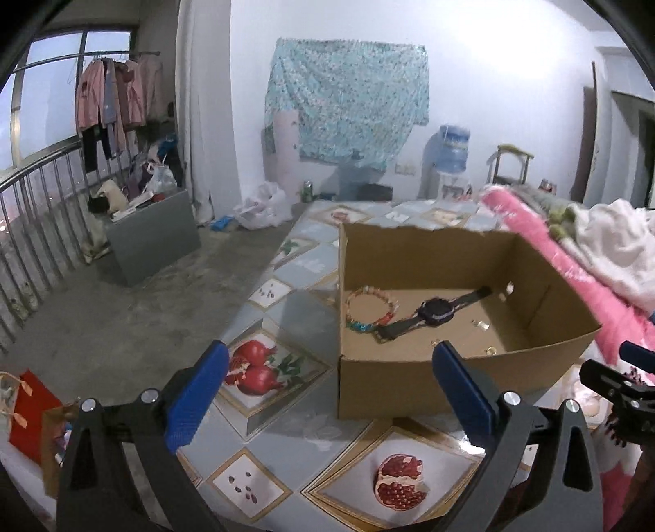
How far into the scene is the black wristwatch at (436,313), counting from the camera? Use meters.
0.32 m
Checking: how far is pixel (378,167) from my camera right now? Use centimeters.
192 cm
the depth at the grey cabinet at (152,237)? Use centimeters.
116 cm
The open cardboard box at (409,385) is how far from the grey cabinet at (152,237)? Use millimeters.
1477 mm
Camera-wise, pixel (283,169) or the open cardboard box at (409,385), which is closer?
the open cardboard box at (409,385)
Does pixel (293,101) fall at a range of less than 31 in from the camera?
no
